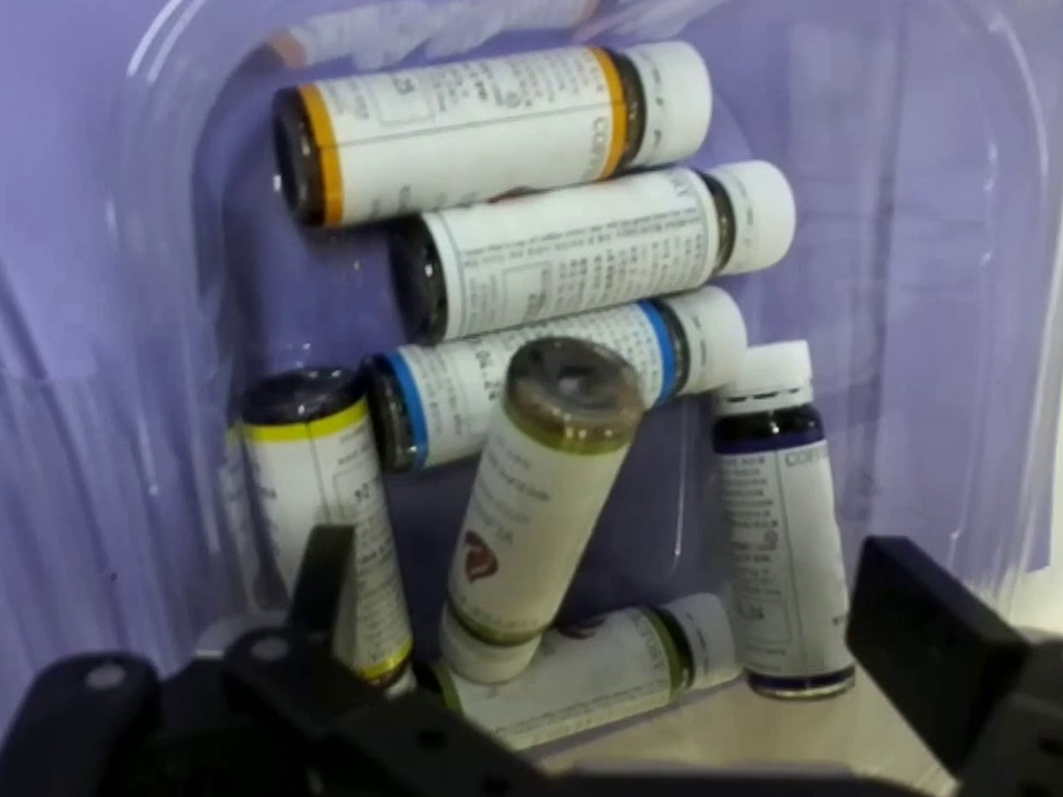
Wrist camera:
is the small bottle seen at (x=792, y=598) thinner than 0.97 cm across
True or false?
False
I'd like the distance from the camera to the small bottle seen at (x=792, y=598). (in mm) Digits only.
203
